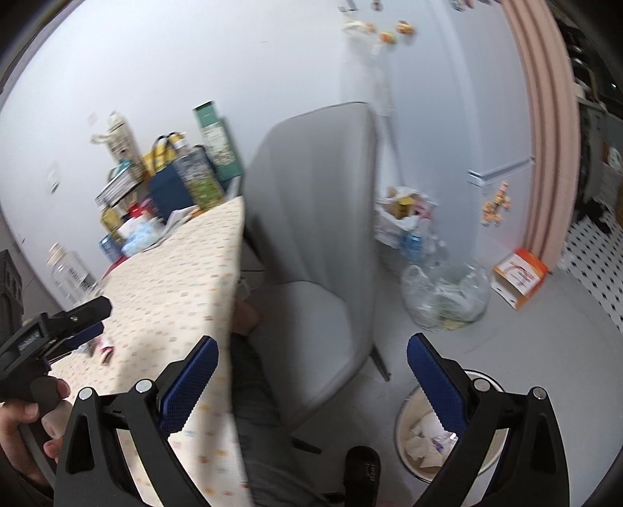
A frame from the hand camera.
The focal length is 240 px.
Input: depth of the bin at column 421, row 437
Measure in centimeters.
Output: 46.1 centimeters
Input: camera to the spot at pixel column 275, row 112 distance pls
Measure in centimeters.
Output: 85.8 centimeters
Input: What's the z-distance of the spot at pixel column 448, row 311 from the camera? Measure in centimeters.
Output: 80.1 centimeters
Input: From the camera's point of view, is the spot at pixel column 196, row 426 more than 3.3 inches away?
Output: yes
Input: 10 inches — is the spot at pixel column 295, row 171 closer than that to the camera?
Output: no
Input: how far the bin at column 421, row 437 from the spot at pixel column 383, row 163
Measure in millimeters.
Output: 1136 millimeters
